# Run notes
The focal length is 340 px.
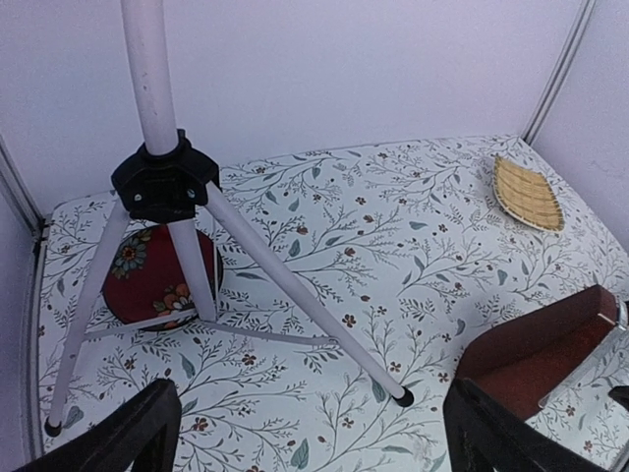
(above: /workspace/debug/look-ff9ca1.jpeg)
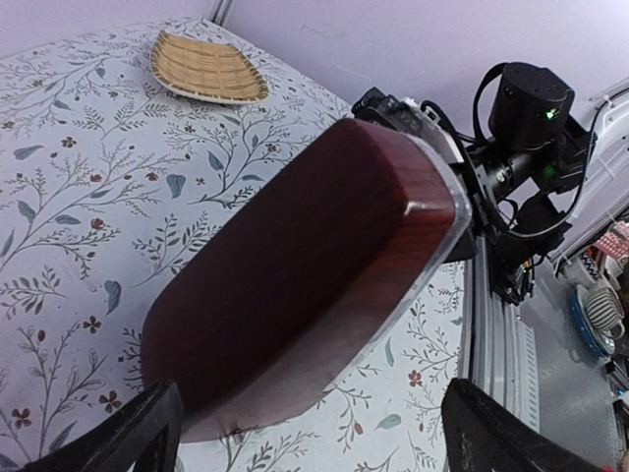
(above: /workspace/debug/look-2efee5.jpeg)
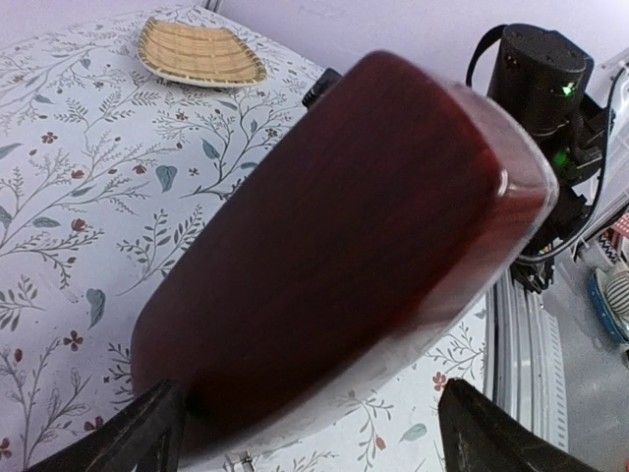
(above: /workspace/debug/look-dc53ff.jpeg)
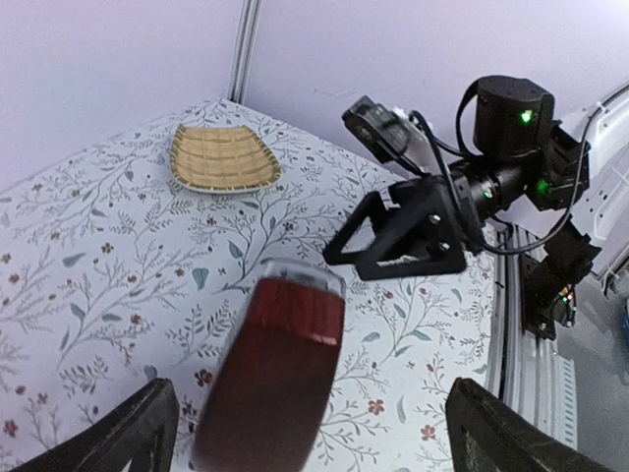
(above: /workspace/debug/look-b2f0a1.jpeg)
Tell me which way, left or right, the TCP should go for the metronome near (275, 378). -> left
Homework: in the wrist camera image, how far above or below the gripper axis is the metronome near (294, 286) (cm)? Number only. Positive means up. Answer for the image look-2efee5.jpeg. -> +3.2
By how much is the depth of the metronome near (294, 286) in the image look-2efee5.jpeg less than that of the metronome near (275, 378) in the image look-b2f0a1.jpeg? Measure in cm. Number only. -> 3.2
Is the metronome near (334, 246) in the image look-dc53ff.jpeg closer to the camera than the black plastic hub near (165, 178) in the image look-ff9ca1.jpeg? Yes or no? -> Yes.
